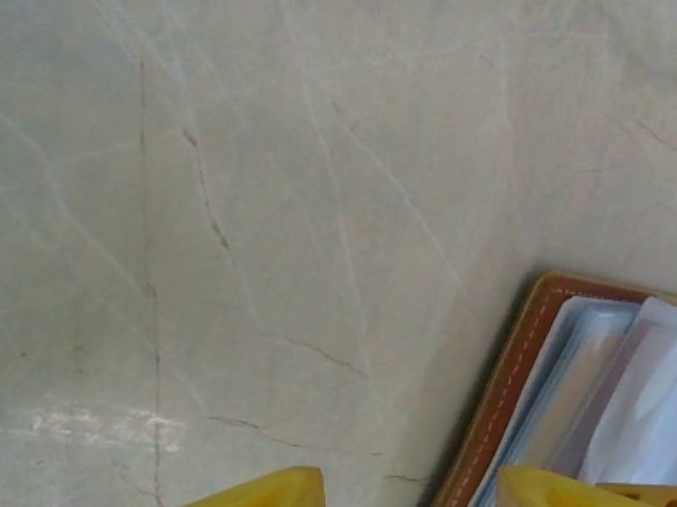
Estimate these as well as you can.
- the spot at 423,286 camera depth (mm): 130
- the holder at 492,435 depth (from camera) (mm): 153
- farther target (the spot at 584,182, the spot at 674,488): spot at 674,488
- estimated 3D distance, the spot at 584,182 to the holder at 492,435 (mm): 61
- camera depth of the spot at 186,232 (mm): 96
